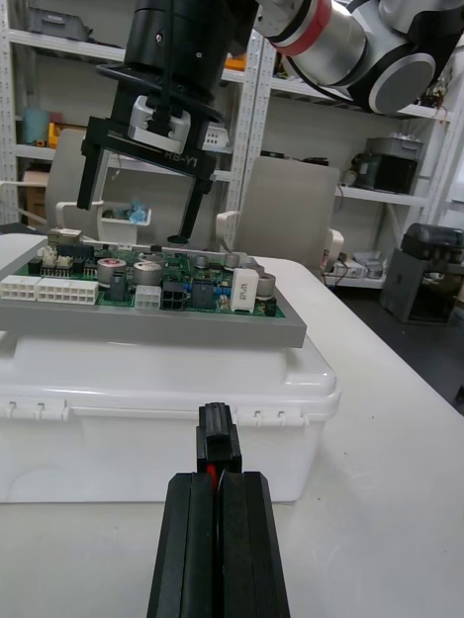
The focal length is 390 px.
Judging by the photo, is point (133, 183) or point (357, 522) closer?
point (357, 522)

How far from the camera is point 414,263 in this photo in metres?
2.716

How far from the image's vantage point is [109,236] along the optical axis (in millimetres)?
2529

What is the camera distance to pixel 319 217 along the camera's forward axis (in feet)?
6.409

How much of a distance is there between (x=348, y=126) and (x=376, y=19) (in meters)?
2.981

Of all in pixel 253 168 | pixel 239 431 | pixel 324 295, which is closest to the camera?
pixel 239 431

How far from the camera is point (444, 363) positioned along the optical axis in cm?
227.3

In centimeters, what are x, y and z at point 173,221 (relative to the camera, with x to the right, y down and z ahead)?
(-44.3, -66.3, 294.7)

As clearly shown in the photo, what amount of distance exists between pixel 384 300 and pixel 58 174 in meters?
2.378

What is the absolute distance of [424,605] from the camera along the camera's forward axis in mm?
239

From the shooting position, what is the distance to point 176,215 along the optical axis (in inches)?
115.45

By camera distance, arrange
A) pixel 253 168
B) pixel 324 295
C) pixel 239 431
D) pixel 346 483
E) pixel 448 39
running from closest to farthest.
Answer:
pixel 239 431 < pixel 346 483 < pixel 448 39 < pixel 324 295 < pixel 253 168

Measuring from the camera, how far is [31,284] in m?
0.218

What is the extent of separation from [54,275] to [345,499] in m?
0.280

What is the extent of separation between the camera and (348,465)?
1.142 ft

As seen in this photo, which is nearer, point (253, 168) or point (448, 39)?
point (448, 39)

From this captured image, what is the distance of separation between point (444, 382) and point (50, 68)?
122.81 inches

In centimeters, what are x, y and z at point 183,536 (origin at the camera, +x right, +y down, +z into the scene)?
(-1.1, 5.2, 8.8)

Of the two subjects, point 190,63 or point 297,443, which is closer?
point 297,443

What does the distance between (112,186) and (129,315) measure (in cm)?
281.0

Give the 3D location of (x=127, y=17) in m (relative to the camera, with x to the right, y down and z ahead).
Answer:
(-0.679, -1.897, 2.480)

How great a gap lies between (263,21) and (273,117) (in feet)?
9.368

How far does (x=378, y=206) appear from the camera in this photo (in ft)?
10.605
